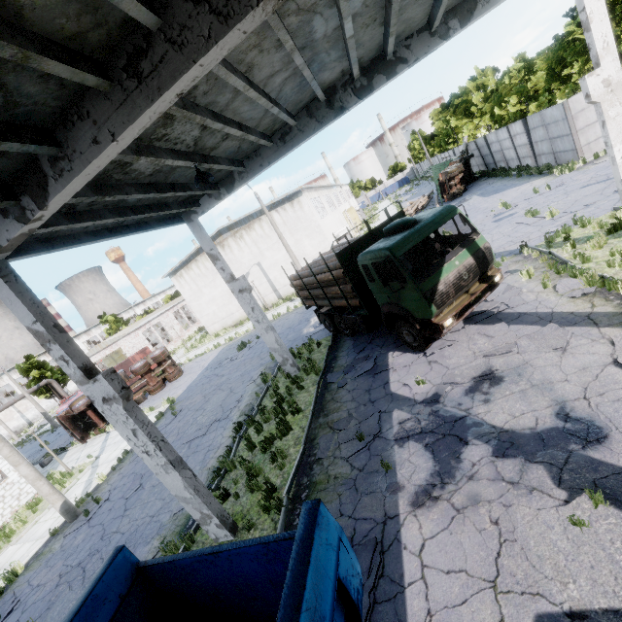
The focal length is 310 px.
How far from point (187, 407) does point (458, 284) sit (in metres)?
15.7

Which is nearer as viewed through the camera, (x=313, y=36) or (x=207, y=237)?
(x=313, y=36)

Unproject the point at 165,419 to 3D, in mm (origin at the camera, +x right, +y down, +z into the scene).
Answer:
(-8285, 6179, 17734)

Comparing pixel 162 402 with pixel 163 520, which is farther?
pixel 162 402

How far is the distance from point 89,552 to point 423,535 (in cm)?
1095

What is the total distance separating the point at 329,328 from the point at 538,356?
942cm

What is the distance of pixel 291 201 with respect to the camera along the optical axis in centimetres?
2708

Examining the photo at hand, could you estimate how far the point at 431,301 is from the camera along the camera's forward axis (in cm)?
821

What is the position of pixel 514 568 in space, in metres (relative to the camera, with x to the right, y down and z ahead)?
(2.78, 3.51, 4.24)

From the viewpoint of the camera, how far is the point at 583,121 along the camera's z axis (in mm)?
18016

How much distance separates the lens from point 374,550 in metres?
5.35

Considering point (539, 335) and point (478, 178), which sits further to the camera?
point (478, 178)

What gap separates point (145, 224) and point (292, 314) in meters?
14.9

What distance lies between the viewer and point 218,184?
11227 mm

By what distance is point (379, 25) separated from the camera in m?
7.42

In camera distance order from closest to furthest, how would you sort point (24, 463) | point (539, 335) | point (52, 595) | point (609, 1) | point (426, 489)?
1. point (426, 489)
2. point (539, 335)
3. point (52, 595)
4. point (24, 463)
5. point (609, 1)

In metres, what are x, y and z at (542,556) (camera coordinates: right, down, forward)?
(3.12, 3.30, 4.18)

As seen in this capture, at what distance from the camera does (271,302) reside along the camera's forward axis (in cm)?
3112

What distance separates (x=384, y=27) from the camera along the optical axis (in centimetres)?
755

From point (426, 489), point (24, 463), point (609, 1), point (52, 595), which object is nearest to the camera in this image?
point (426, 489)

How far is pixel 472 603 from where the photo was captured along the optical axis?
4.15 metres

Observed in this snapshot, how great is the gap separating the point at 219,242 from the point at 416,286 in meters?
25.2

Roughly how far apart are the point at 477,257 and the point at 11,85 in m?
9.76
